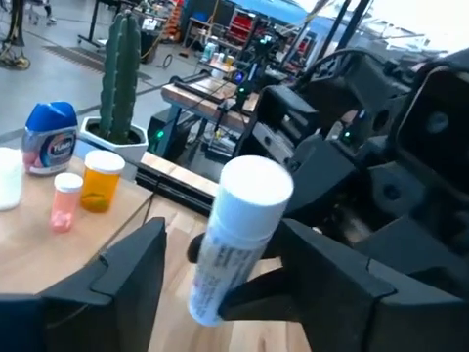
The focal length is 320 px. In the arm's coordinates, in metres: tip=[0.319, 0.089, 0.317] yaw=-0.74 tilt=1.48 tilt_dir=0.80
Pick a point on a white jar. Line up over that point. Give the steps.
White jar: at (3, 164)
Where the gripper would land: below the picture
Offset right in the picture ≈ -0.178 m
Offset up in the picture ≈ 0.201 m
Picture right, in the arm's axes = (cos(yaw), sin(yaw)) = (cos(-0.74), sin(-0.74)) = (0.738, -0.674)
Picture up, in the arm's axes = (-sin(yaw), cos(yaw)) = (0.674, 0.738)
Move = offset right · picture right + offset up · picture up = -0.178 · (0.738, -0.674) + 0.201 · (0.674, 0.738) = (0.004, 0.268) m
New position = tip + move = (0.319, 0.089) + (0.004, 0.268) = (0.323, 0.357) m
Distance to move = √(0.004² + 0.268²) = 0.268 m
Already lined up (within 0.02 m)? 0.268 ≥ 0.02, so no
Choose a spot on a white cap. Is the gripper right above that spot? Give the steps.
White cap: at (105, 161)
Where the gripper would land: below the picture
Offset right in the picture ≈ -0.090 m
Offset up in the picture ≈ 0.253 m
Picture right, in the arm's axes = (cos(yaw), sin(yaw)) = (cos(-0.74), sin(-0.74)) = (0.738, -0.674)
Picture up, in the arm's axes = (-sin(yaw), cos(yaw)) = (0.674, 0.738)
Move = offset right · picture right + offset up · picture up = -0.090 · (0.738, -0.674) + 0.253 · (0.674, 0.738) = (0.104, 0.247) m
New position = tip + move = (0.319, 0.089) + (0.104, 0.247) = (0.423, 0.336) m
Distance to move = √(0.104² + 0.247²) = 0.268 m
Lined up (within 0.02 m)? 0.268 ≥ 0.02, so no
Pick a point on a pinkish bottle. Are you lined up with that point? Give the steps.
Pinkish bottle: at (67, 181)
Where the gripper would land: below the picture
Offset right in the picture ≈ -0.113 m
Offset up in the picture ≈ 0.200 m
Picture right, in the arm's axes = (cos(yaw), sin(yaw)) = (cos(-0.74), sin(-0.74)) = (0.738, -0.674)
Picture up, in the arm's axes = (-sin(yaw), cos(yaw)) = (0.674, 0.738)
Move = offset right · picture right + offset up · picture up = -0.113 · (0.738, -0.674) + 0.200 · (0.674, 0.738) = (0.051, 0.224) m
New position = tip + move = (0.319, 0.089) + (0.051, 0.224) = (0.370, 0.313) m
Distance to move = √(0.051² + 0.224²) = 0.230 m
Lined up (within 0.02 m)? 0.230 ≥ 0.02, so no
